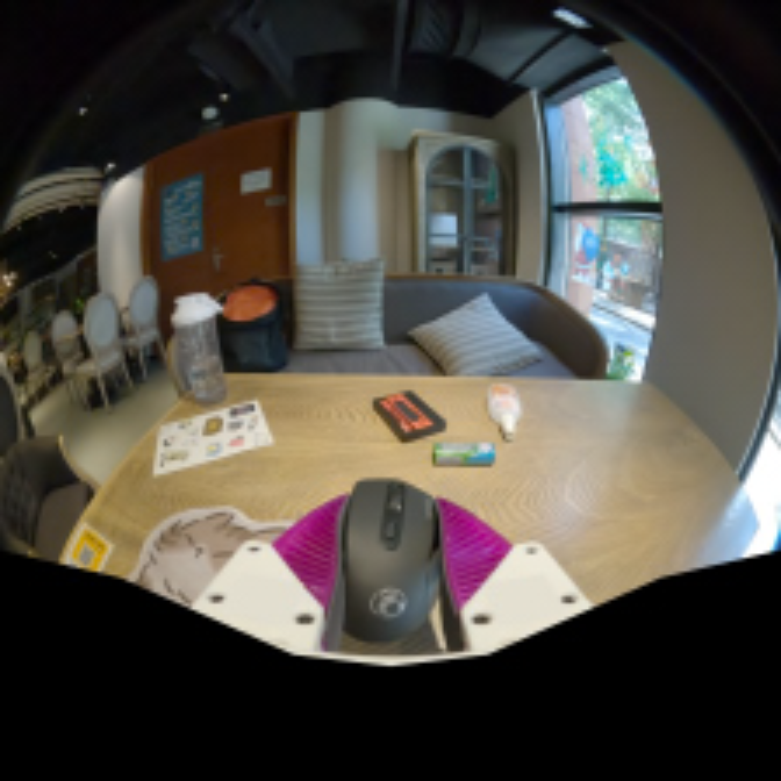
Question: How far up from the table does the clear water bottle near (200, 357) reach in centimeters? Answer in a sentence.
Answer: It stands 21.0 cm high.

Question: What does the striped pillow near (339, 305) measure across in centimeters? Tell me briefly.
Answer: Somewhere near 41.0 cm.

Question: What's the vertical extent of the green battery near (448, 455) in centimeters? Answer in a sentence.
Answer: Its top is 2.2 cm up.

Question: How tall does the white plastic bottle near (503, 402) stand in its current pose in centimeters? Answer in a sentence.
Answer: Its top is 2.4 cm up.

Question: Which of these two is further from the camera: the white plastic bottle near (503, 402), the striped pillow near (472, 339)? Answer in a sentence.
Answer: It's the striped pillow.

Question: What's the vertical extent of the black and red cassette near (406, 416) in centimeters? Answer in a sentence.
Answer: Its top is 1.5 cm up.

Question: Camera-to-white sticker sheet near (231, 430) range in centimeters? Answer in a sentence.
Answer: It's about 47.5 cm away.

